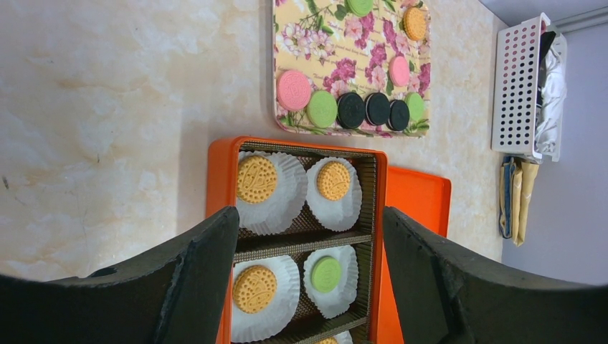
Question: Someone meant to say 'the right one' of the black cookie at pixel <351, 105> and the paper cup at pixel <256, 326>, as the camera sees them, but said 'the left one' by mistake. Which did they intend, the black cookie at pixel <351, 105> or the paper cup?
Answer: the black cookie

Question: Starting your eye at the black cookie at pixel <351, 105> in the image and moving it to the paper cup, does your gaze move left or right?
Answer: left

